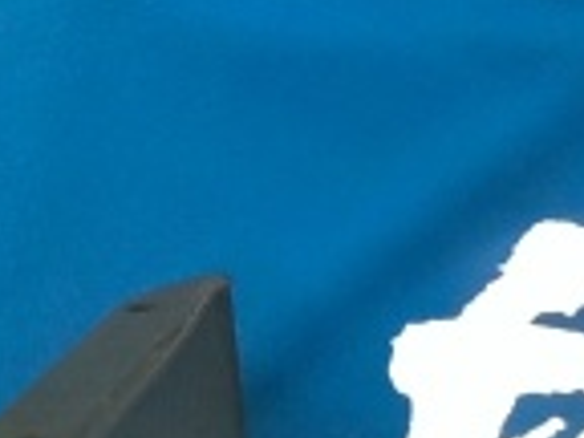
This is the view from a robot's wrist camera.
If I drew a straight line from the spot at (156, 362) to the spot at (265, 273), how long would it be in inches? ~1.7 inches.
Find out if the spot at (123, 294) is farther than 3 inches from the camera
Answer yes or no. Yes.
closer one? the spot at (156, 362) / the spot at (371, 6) The spot at (156, 362).
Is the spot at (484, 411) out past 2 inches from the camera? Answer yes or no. Yes.
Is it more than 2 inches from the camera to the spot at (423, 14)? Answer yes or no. Yes.
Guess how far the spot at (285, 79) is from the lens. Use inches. ~5.2 inches.
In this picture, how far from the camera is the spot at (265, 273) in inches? ~4.6 inches.
